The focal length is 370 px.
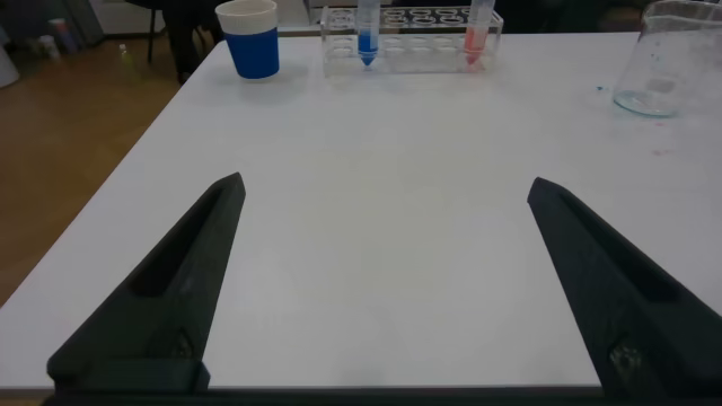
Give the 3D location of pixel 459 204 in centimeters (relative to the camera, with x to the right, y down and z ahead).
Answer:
(9.2, 0.3, 32.0)

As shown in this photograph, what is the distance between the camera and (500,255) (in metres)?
0.279

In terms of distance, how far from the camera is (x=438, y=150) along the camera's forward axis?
0.380 m

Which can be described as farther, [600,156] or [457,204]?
[600,156]

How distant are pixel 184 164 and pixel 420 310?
275 mm

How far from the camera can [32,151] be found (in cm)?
166.8

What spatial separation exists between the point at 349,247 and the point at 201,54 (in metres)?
2.679

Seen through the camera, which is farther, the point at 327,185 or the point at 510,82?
the point at 510,82

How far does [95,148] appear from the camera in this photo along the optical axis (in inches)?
65.77

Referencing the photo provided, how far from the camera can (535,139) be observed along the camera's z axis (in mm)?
392

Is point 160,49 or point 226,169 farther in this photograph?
point 160,49

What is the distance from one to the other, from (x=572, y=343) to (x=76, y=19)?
3437mm

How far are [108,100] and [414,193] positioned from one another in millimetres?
2274

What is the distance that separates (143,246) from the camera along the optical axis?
0.291 meters

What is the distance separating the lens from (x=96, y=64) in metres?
2.404

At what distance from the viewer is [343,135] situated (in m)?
0.403

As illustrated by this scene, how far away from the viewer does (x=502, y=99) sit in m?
0.458

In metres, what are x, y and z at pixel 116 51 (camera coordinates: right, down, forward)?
(-1.696, -1.072, 2.570)

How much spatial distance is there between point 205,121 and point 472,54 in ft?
1.186

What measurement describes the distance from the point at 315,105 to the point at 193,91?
0.571ft

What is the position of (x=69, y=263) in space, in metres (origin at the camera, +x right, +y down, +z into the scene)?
(-0.221, 0.048, 0.280)

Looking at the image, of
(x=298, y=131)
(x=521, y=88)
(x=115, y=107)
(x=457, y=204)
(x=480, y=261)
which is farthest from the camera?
(x=115, y=107)

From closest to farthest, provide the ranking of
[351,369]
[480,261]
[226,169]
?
[351,369] → [480,261] → [226,169]
